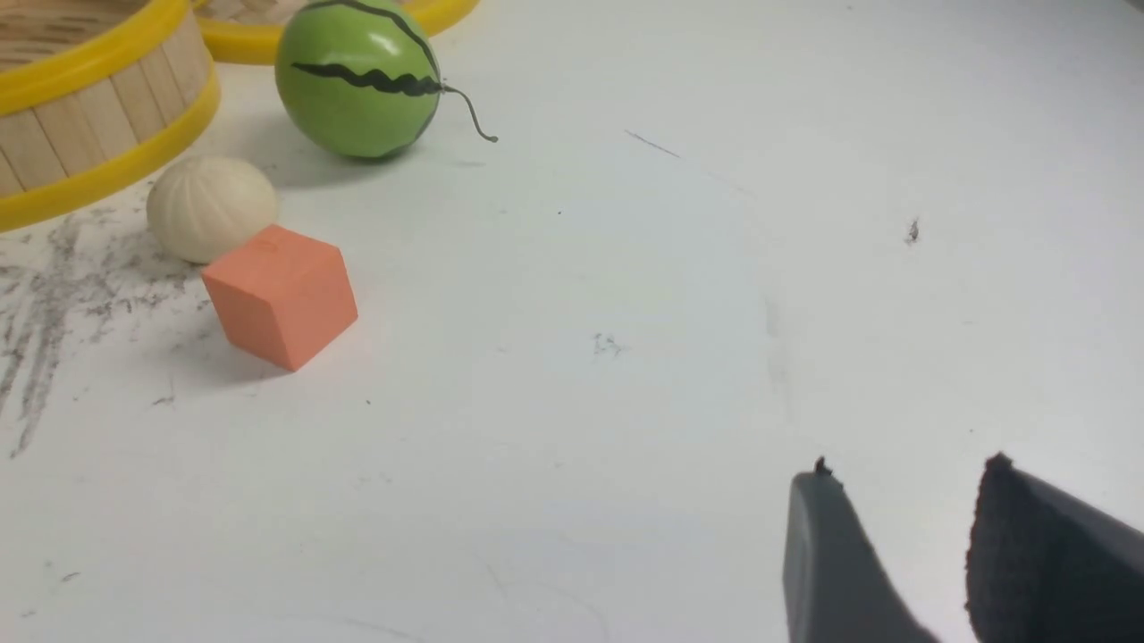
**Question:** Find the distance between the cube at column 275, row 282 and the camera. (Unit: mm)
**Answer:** 284 mm.

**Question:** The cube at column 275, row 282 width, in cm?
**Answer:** 5.4 cm.

